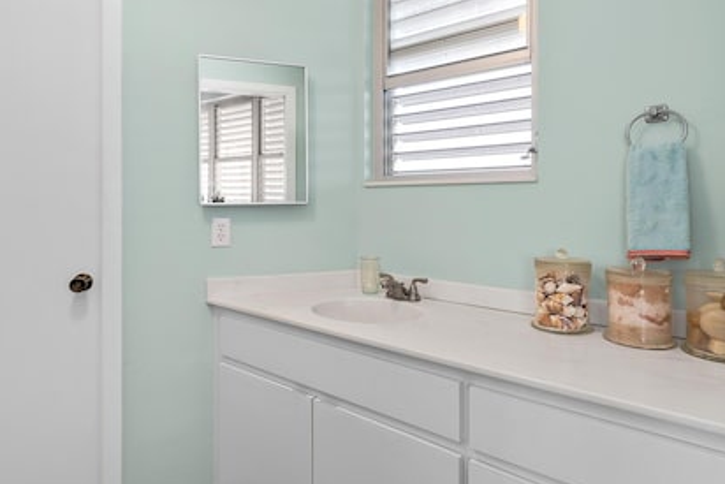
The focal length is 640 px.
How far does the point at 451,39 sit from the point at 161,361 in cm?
173

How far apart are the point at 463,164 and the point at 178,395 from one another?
147cm

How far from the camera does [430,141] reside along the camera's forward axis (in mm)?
2700

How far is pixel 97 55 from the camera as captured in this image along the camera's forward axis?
246cm

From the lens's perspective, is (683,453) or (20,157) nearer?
(683,453)

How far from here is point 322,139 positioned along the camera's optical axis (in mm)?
2846

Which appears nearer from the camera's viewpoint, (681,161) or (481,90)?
(681,161)

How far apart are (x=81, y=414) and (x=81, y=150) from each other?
1013mm

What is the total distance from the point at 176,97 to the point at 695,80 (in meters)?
1.85

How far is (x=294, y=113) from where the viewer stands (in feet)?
8.96

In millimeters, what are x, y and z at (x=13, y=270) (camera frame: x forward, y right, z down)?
(2383, -1280, 101)

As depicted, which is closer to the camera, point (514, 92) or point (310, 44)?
point (514, 92)

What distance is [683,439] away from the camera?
115 cm

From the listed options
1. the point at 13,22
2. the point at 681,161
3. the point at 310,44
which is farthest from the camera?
the point at 310,44

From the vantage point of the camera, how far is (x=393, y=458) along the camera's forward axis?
1758 mm

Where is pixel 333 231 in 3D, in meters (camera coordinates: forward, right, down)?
(2.90, -0.13, -0.05)

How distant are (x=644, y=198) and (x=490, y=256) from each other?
2.27 ft

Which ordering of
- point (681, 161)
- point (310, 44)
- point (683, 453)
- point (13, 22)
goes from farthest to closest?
1. point (310, 44)
2. point (13, 22)
3. point (681, 161)
4. point (683, 453)

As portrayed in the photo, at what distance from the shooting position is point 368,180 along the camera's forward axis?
115 inches

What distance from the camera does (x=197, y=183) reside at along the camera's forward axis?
259 centimetres

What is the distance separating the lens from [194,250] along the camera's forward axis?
261 cm

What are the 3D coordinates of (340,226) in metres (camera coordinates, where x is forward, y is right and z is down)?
(2.92, -0.10, -0.07)

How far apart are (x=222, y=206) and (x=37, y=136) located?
28.3 inches
